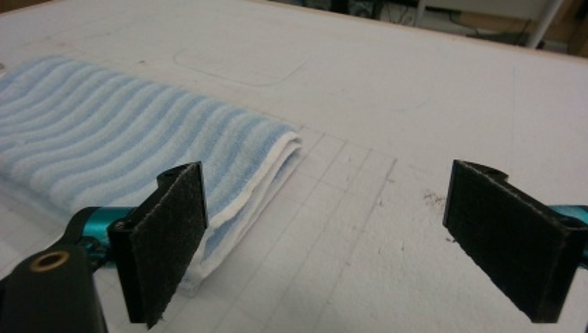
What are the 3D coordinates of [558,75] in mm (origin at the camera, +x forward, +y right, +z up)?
(309, 273, 93)

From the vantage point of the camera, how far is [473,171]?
87 millimetres

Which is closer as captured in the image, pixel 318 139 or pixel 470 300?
pixel 470 300

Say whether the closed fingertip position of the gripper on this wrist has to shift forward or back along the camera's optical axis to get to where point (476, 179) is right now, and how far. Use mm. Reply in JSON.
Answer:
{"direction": "back", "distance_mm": 27}

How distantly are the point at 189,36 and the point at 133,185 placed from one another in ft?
0.89

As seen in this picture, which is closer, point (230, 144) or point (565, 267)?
point (565, 267)

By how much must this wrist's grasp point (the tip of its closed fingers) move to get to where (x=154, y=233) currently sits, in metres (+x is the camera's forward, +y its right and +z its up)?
(-0.044, -0.040, -0.009)

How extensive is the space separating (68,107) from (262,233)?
0.658 feet

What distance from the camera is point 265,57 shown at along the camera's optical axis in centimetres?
34.0

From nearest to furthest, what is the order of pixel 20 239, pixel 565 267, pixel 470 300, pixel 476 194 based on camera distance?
pixel 565 267, pixel 476 194, pixel 470 300, pixel 20 239

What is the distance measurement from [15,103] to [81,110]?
0.06 m

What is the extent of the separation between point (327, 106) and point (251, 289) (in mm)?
173

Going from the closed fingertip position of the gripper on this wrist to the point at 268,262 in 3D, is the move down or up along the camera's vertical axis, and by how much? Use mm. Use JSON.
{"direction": "down", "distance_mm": 45}

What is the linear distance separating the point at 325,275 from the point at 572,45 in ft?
7.93

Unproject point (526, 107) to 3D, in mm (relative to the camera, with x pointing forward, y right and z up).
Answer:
(266, 207, 52)

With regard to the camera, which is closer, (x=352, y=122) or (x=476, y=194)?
(x=476, y=194)

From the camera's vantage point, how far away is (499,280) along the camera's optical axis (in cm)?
7.7

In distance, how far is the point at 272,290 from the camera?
0.15 meters

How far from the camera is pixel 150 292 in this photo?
0.07 m

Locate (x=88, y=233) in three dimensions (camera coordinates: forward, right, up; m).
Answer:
(0.070, -0.048, -0.016)

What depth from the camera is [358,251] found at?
0.542 feet

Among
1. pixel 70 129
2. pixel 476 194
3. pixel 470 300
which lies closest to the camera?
pixel 476 194

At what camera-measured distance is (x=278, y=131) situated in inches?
7.69

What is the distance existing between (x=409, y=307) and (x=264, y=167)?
10.6 cm

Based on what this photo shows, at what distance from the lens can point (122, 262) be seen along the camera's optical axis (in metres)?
0.06

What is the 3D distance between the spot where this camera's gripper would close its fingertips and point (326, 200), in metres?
0.08

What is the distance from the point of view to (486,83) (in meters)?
0.30
